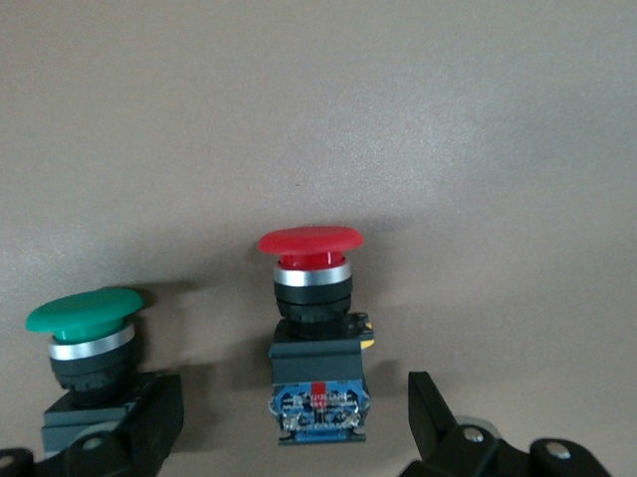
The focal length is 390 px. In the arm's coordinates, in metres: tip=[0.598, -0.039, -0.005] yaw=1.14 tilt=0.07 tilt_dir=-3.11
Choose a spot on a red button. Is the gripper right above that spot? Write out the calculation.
Red button: at (313, 328)
Where the gripper would land: (295, 380)
Error right in the picture ~ 0.008 m
Error up in the picture ~ 0.027 m
Picture right, in the arm's axes = (cos(yaw), sin(yaw)) = (cos(1.14), sin(1.14)) = (0.418, 0.909)
Picture up, in the arm's axes = (-sin(yaw), cos(yaw)) = (-0.909, 0.418)
Move = error right * picture right + error up * picture up = 0.008 * (0.418, 0.909) + 0.027 * (-0.909, 0.418) = (-0.021, 0.019) m
New position = tip + move = (0.598, -0.039) + (-0.021, 0.019) = (0.577, -0.020) m
Distance to move = sqrt((-0.021)**2 + 0.019**2) = 0.028 m
Lined up (within 0.02 m)? 0.028 >= 0.02, so no
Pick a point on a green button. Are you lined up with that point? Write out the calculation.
Green button: at (90, 343)
Where the gripper would land: (295, 380)
Error right in the picture ~ -0.074 m
Error up in the picture ~ 0.023 m
Picture right, in the arm's axes = (cos(yaw), sin(yaw)) = (cos(1.14), sin(1.14)) = (0.418, 0.909)
Picture up, in the arm's axes = (-sin(yaw), cos(yaw)) = (-0.909, 0.418)
Move = error right * picture right + error up * picture up = -0.074 * (0.418, 0.909) + 0.023 * (-0.909, 0.418) = (-0.052, -0.058) m
New position = tip + move = (0.598, -0.039) + (-0.052, -0.058) = (0.546, -0.097) m
Distance to move = sqrt((-0.052)**2 + (-0.058)**2) = 0.078 m
Lined up (within 0.02 m)? 0.078 >= 0.02, so no
